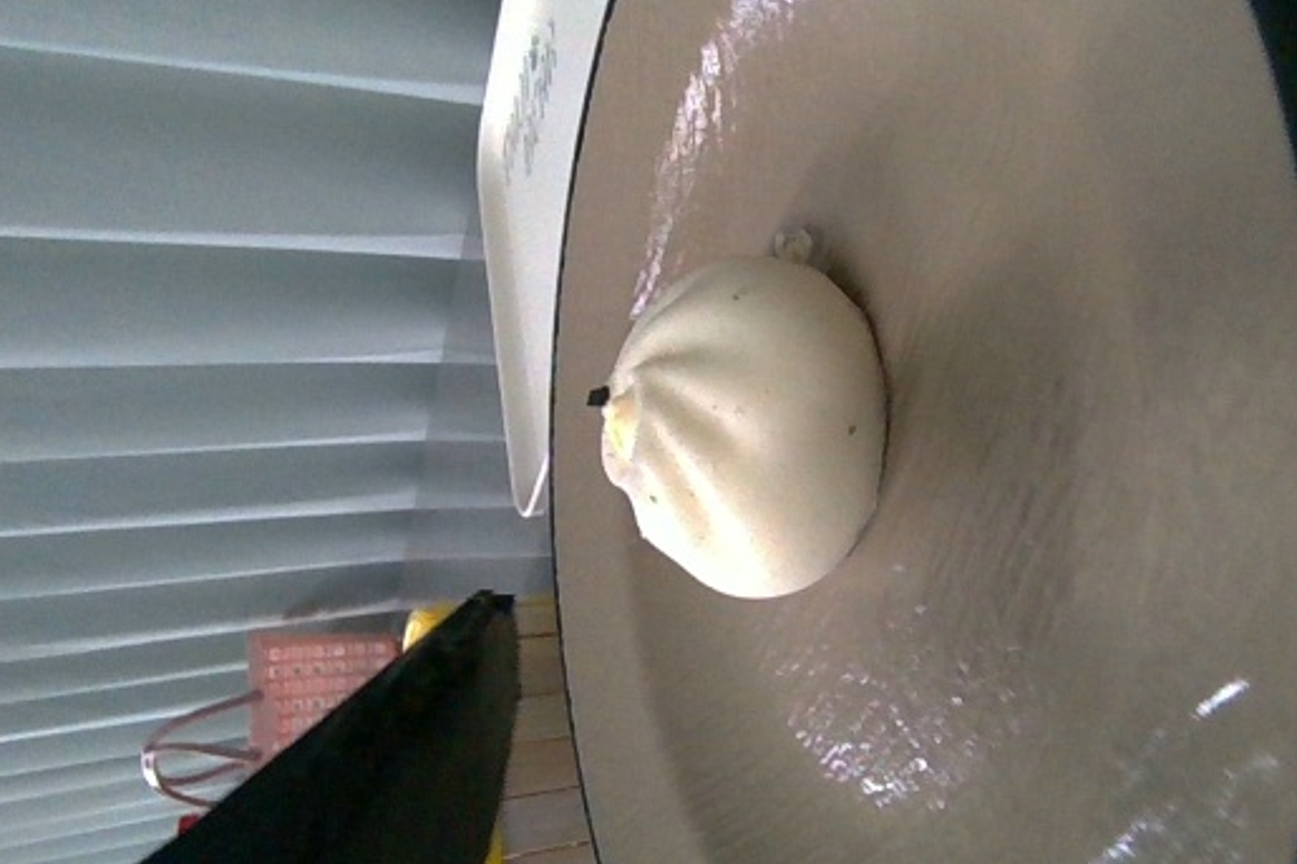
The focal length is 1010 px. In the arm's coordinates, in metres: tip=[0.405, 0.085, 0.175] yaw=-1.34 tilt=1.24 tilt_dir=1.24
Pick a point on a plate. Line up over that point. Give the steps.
Plate: pixel (953, 31)
Spot straight below the gripper: (1086, 604)
Error right in the picture ~ -0.027 m
Error up in the picture ~ 0.072 m
Picture right, in the arm's axes = (cos(yaw), sin(yaw)) = (cos(-1.34), sin(-1.34)) = (0.229, -0.973)
Picture up, in the arm's axes = (-sin(yaw), cos(yaw)) = (0.973, 0.229)
Move = error right * picture right + error up * picture up = -0.027 * (0.229, -0.973) + 0.072 * (0.973, 0.229) = (0.064, 0.043) m
Target = tip + move = (0.405, 0.085) + (0.064, 0.043) = (0.469, 0.128) m
Distance to move = sqrt(0.064**2 + 0.043**2) = 0.077 m
Already lined up (within 0.02 m)? 0.077 >= 0.02, so no
